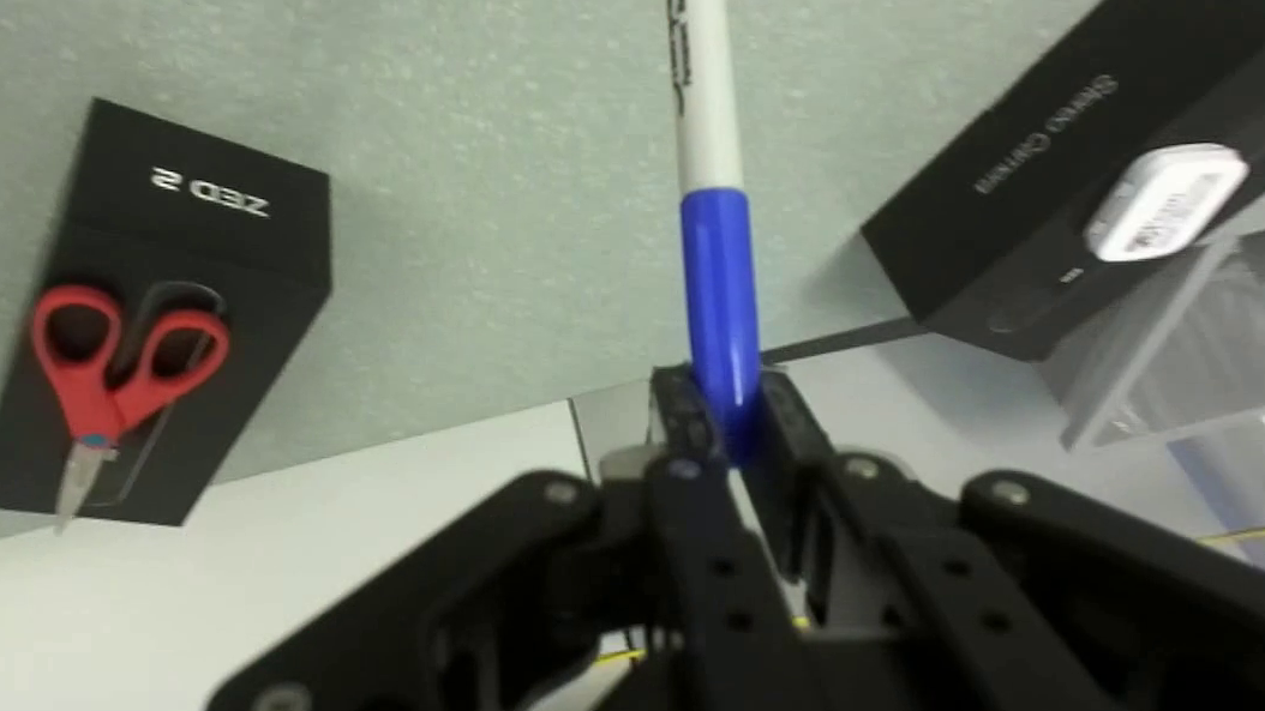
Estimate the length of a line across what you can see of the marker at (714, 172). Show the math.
Real size ≈ 1.1 cm
Edges: (679, 175), (740, 171)
Apparent size = √((740 − 679)² + (175 − 171)²) = 61 px
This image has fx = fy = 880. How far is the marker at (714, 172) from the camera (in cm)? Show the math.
Distance from the camera = focal length × real size ÷ apparent size = 880 × 1.1 ÷ 61 = 15.9 cm
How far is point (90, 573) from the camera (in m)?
0.823
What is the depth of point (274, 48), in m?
0.353
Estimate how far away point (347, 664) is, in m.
0.089
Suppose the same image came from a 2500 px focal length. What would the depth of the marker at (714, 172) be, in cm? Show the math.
Distance from the camera = focal length × real size ÷ apparent size = 2500 × 1.1 ÷ 61 = 45.1 cm
